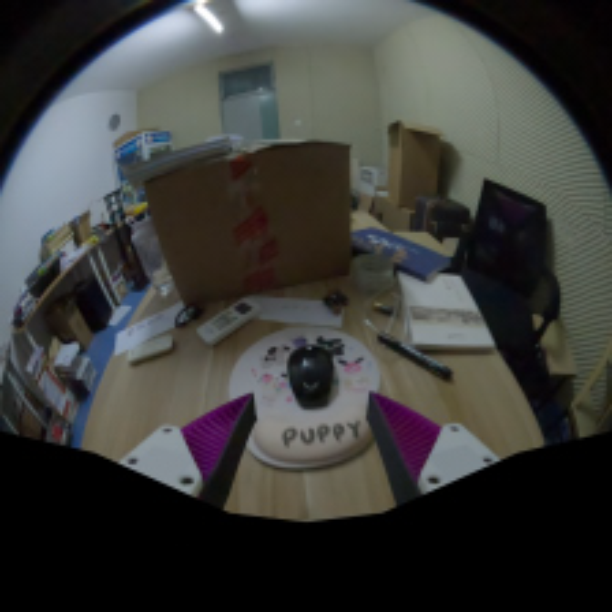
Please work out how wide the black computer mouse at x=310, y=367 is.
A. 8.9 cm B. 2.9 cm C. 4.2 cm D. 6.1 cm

D

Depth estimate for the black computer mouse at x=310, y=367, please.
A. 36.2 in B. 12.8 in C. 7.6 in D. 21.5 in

B

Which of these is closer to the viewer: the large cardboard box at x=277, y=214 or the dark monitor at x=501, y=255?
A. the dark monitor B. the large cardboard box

B

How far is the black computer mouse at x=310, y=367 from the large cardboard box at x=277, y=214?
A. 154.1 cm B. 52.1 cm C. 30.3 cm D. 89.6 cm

C

